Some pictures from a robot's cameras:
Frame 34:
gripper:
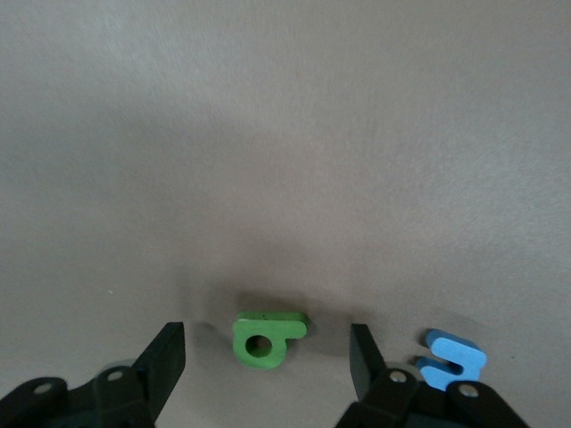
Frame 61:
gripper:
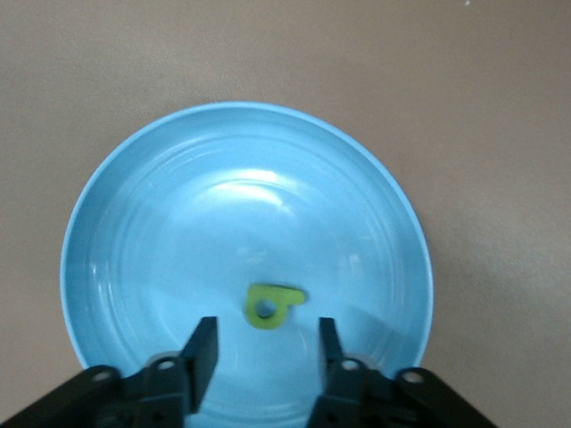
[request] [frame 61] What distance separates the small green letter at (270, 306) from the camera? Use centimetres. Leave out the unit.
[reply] 19.9
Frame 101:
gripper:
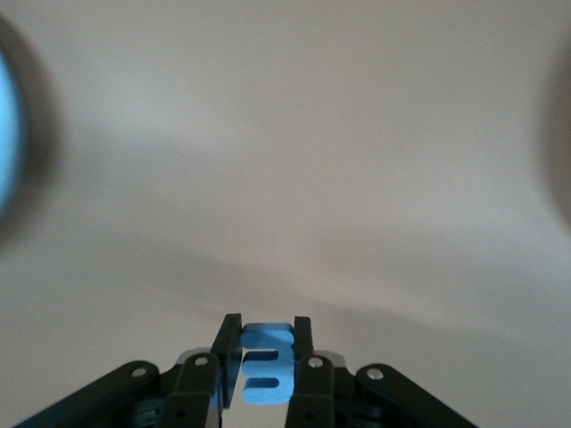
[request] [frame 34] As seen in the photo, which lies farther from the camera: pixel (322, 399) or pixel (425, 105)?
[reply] pixel (322, 399)
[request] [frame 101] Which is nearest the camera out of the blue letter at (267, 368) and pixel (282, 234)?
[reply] blue letter at (267, 368)
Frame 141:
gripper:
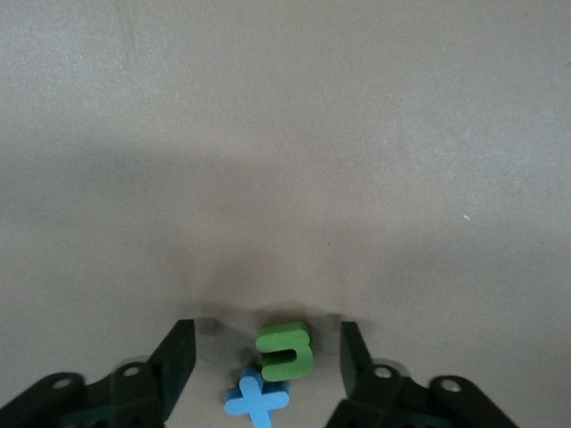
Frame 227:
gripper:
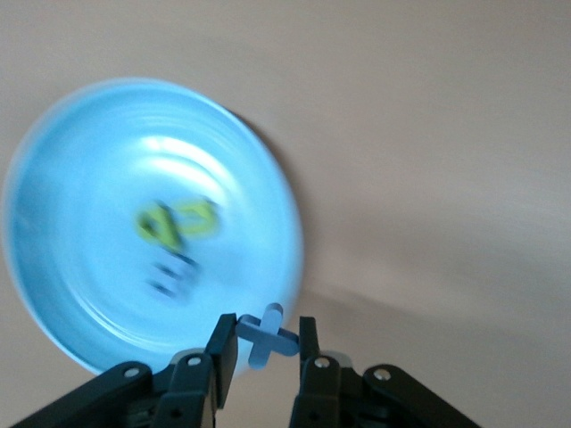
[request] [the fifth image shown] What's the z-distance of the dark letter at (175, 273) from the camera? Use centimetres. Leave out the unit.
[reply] 23.6
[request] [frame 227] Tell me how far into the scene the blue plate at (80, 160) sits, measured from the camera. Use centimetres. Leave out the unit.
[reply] 23.1
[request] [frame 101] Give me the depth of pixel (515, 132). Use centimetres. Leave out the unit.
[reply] 21.1
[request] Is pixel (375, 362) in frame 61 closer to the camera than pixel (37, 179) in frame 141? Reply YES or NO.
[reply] NO
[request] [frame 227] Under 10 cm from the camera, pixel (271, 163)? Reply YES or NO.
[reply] NO
